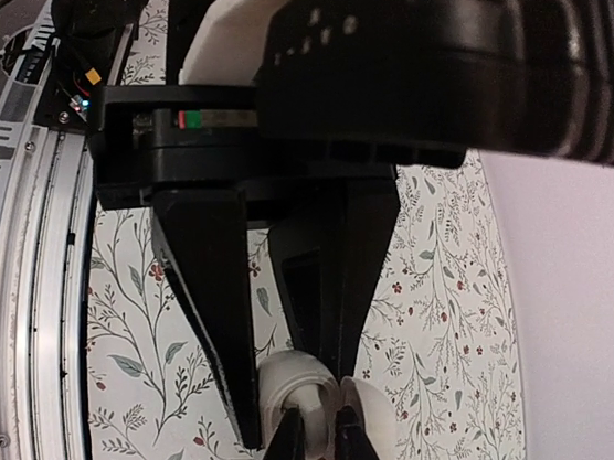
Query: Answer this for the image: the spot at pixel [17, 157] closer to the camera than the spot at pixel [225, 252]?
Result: Nope
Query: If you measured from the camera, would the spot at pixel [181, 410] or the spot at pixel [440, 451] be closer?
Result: spot at pixel [181, 410]
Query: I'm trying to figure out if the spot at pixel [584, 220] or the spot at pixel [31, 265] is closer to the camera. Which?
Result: spot at pixel [31, 265]
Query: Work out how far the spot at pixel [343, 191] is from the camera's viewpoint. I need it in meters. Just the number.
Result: 0.100
